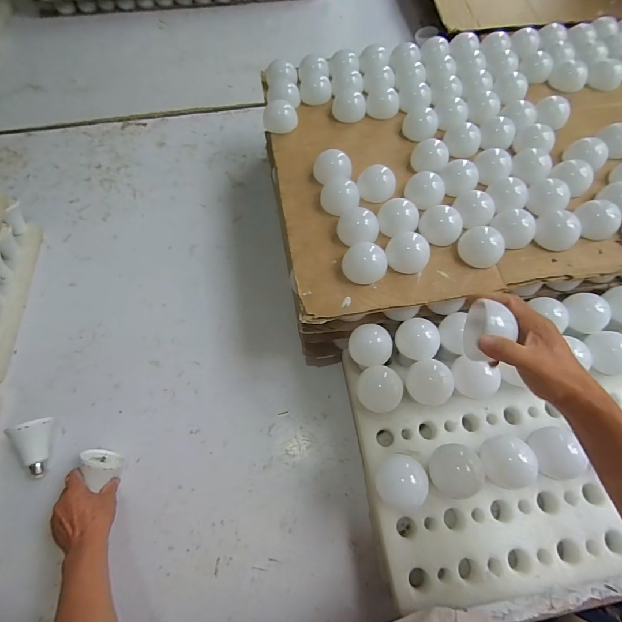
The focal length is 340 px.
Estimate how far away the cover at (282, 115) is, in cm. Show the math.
Edge pixels: (262, 118), (298, 118)
True size: about 6.8 cm
Size in the image = 298 - 262 = 36 px
Distance from the camera = focal length * true size / size in the image = 340 * 6.8 / 36 = 64.2 cm
